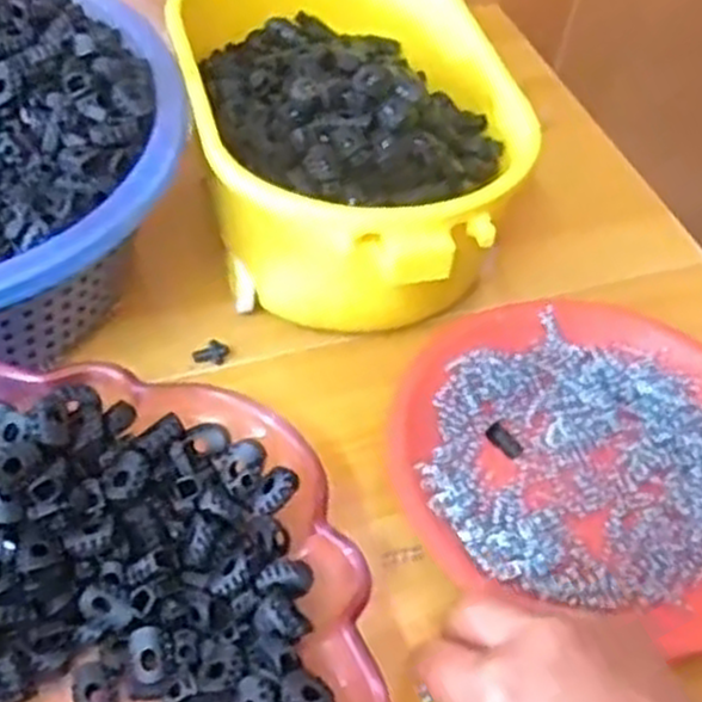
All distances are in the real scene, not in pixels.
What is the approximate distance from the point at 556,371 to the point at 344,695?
219mm

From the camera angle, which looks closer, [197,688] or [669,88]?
[197,688]

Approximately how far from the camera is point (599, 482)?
45.0cm

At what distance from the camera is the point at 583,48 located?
149.8 cm

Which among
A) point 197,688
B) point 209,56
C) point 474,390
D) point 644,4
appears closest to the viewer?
point 197,688

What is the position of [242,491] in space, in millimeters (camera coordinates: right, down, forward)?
(-45, 58, 385)

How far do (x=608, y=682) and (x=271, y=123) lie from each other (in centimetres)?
31.5

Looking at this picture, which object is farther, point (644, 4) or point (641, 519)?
point (644, 4)

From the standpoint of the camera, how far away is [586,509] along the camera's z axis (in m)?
0.441

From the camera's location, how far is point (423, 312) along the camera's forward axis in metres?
0.492

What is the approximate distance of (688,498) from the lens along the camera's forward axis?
0.443 m

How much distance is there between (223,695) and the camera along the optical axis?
342 mm

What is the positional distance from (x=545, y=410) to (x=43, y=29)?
1.040ft

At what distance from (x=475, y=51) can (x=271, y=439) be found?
10.06 inches

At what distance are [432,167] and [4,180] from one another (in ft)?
0.658

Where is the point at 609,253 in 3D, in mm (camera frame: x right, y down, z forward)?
(160, -60, 586)

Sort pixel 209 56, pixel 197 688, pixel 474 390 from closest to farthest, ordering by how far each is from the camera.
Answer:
pixel 197 688 → pixel 474 390 → pixel 209 56

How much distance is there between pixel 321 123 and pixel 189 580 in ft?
0.781

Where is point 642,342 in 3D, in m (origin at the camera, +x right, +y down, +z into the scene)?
(0.154, -0.004, 0.498)

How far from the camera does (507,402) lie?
0.473 m

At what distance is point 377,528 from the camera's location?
0.429 meters

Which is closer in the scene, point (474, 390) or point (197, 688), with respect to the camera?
point (197, 688)

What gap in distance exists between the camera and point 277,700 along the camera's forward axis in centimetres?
33.1
